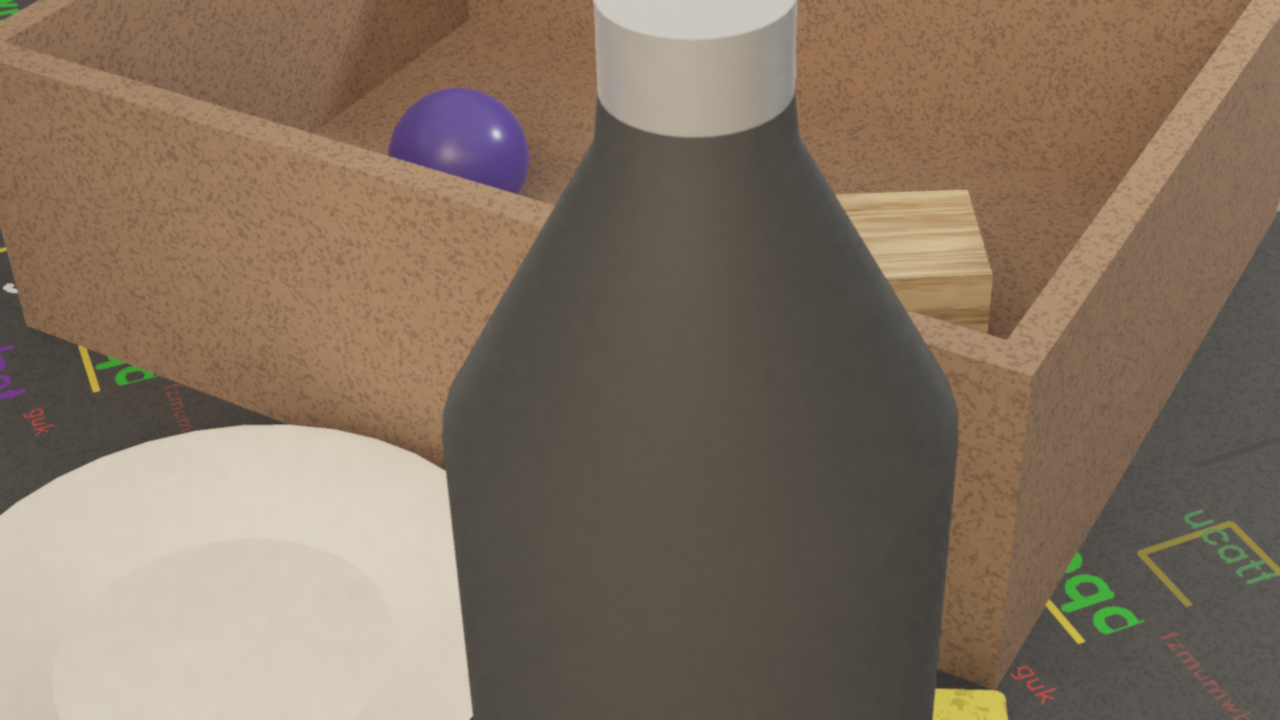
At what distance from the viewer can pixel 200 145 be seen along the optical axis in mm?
653

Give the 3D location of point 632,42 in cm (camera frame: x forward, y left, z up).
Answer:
(28.2, 0.1, 4.5)

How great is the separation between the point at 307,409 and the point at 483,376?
39.0cm

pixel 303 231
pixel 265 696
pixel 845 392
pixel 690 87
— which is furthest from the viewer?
pixel 303 231

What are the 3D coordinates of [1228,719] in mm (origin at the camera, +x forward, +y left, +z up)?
(587, -175, -107)

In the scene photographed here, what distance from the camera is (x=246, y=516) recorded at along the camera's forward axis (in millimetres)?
661

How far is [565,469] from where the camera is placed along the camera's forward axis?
306 millimetres

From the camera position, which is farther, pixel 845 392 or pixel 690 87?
pixel 845 392

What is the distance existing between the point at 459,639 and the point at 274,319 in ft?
0.479

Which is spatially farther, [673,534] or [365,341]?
[365,341]

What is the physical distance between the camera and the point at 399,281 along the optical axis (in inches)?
25.13

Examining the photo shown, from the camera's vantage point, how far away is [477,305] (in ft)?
2.051

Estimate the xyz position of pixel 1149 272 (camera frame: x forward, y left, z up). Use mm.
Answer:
(620, -160, 27)

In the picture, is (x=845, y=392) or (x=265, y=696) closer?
(x=845, y=392)

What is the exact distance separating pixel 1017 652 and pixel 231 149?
0.299 metres

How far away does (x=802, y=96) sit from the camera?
87.8 cm

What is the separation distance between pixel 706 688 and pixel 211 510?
379 mm

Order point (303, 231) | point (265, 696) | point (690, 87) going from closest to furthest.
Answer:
point (690, 87) < point (265, 696) < point (303, 231)

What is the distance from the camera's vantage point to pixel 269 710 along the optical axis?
595 mm

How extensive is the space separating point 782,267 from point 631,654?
67 mm

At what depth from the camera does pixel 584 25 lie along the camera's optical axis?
921 mm

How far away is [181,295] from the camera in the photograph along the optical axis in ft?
2.307

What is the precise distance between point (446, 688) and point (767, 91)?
33.5 cm
